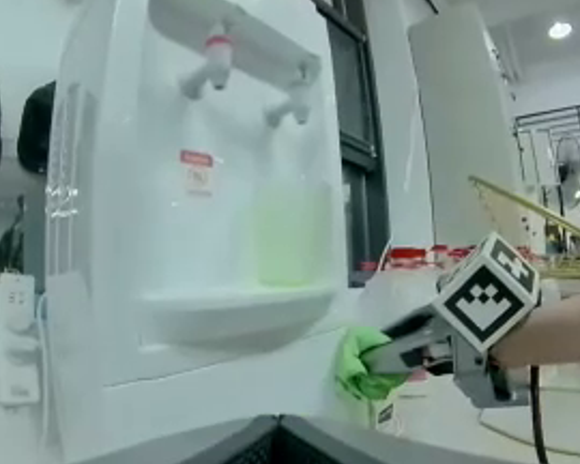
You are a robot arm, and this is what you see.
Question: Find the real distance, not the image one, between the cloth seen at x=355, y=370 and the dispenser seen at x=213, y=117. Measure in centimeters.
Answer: It comes to 31.0 centimeters.

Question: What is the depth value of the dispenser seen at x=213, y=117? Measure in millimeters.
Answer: The dispenser seen at x=213, y=117 sits about 307 millimeters away.

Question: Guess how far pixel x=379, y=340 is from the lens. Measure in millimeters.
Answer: Approximately 361 millimeters.

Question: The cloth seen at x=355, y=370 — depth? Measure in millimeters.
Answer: Estimated at 341 millimeters.

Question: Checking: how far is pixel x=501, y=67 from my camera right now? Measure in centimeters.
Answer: I'd estimate 159.2 centimeters.

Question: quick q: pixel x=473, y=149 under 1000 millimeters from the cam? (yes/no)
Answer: no

